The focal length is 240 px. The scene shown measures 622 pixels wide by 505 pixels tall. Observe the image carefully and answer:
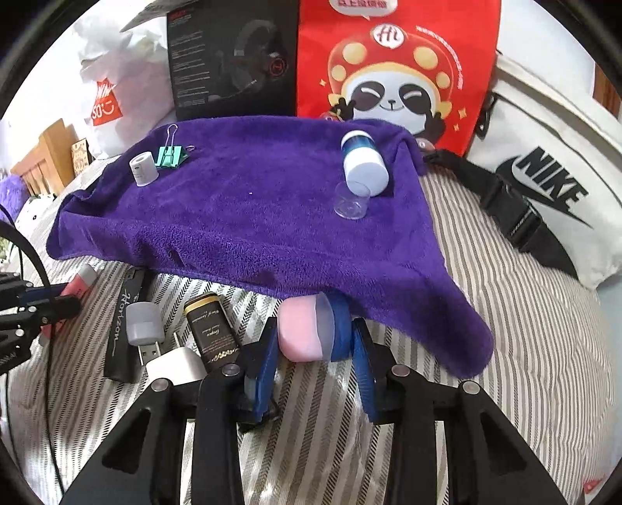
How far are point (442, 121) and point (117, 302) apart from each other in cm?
36.0

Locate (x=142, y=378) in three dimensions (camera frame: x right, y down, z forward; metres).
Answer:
(-0.099, 0.065, 0.097)

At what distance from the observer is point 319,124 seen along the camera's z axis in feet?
0.779

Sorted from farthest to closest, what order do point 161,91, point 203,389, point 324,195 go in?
point 161,91
point 324,195
point 203,389

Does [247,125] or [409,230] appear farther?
[247,125]

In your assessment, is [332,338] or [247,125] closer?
[332,338]

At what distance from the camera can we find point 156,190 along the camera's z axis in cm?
20.0

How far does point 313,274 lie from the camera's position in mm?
111

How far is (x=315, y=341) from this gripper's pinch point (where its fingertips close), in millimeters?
25

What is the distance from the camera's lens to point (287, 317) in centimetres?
10.9

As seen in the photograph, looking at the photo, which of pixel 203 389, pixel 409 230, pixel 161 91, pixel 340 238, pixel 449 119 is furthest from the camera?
pixel 161 91

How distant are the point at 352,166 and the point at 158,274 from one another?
0.168 metres

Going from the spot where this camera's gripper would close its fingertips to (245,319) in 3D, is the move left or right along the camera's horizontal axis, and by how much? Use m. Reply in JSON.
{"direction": "left", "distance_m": 0.041}

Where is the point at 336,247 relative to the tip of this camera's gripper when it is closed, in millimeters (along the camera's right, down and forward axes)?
(12, -47, 29)

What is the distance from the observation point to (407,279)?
10.5cm

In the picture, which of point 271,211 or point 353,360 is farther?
point 271,211

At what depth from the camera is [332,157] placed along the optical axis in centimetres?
23.9

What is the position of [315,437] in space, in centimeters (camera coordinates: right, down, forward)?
(-0.1, 8.1, 9.0)

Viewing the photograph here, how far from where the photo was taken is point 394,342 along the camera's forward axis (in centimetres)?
12.1

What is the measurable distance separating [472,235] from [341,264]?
15.6cm

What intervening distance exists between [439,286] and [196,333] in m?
0.122

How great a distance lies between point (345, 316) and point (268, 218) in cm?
10.1

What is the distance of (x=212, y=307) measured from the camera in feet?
0.394

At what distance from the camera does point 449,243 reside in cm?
17.6

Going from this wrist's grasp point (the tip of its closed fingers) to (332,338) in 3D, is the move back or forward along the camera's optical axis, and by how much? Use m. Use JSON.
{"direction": "back", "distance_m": 0.027}

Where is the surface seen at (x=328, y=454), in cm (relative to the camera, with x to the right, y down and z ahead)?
(0.6, 8.9, 8.5)

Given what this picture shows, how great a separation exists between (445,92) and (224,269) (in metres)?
0.289
